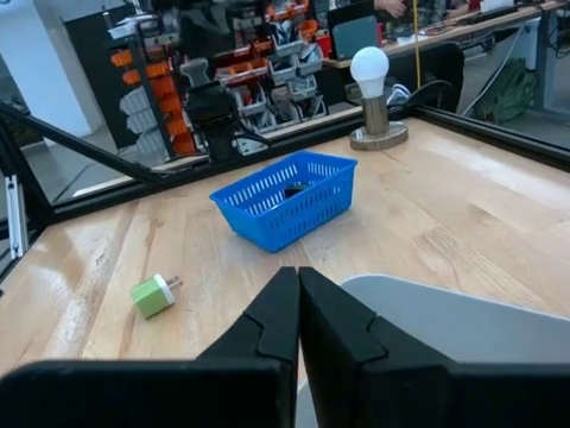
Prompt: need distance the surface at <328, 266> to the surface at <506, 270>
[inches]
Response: The distance is about 5.9 inches.

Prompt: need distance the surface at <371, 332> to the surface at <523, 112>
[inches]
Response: The distance is about 125.1 inches.

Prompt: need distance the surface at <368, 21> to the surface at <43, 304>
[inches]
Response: The distance is about 81.3 inches.

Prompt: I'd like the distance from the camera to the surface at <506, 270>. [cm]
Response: I'd say 32.5 centimeters.

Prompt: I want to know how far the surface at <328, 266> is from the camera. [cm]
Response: I'd say 38.4 centimeters.

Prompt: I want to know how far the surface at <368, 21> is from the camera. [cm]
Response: Somewhere near 202.4 centimeters.

